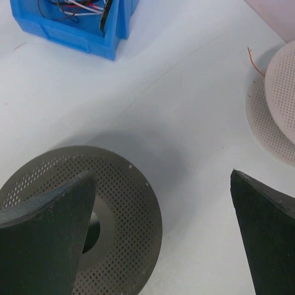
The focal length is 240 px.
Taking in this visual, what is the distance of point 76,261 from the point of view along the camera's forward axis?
4.70 inches

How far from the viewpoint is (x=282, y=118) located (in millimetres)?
321

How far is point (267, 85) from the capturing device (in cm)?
33.4

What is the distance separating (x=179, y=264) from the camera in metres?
0.33

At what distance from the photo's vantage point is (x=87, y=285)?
0.26 meters

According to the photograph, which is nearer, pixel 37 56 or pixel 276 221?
pixel 276 221

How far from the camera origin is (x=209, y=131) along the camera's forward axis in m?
0.38

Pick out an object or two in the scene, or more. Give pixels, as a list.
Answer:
- short red strand (251, 59)

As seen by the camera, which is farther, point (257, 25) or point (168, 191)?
point (257, 25)

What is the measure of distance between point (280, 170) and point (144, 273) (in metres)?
0.26

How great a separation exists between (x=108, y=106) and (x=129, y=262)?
0.23 metres

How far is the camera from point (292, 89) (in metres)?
0.33

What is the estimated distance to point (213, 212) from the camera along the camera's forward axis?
35.0 centimetres

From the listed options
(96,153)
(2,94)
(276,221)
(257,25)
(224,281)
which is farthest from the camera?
(257,25)

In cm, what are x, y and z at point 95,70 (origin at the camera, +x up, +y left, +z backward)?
(12.6, 8.5, -40.2)

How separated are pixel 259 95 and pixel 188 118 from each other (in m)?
0.13

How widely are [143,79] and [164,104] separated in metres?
0.06

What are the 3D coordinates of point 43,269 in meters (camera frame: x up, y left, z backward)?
(-0.044, 0.037, -0.088)
